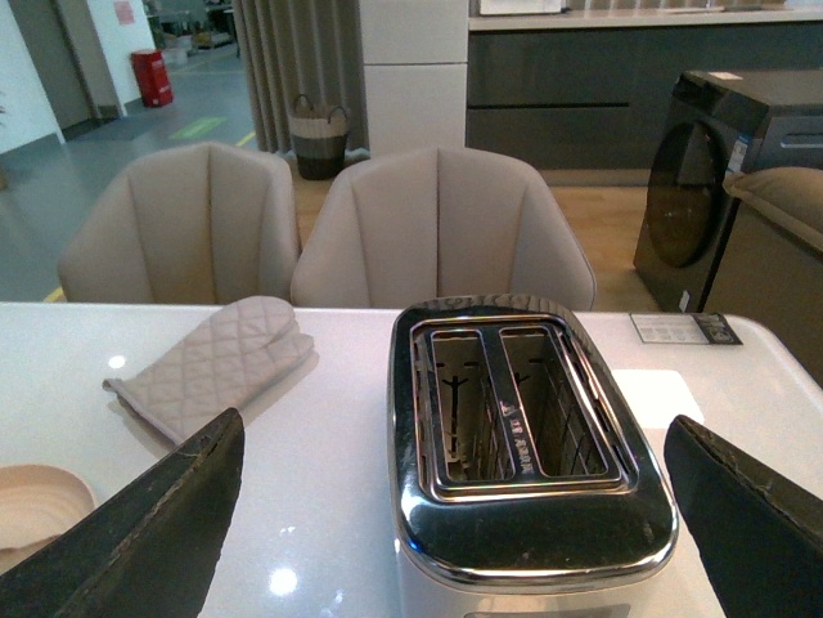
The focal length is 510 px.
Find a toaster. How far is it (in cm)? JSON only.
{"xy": [533, 502], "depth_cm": 27.0}
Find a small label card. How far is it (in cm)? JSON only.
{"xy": [701, 328], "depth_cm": 72.6}
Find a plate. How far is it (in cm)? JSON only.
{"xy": [44, 498], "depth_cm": 47.2}
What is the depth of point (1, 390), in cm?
64.1
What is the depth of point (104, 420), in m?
0.595
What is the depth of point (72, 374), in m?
0.666
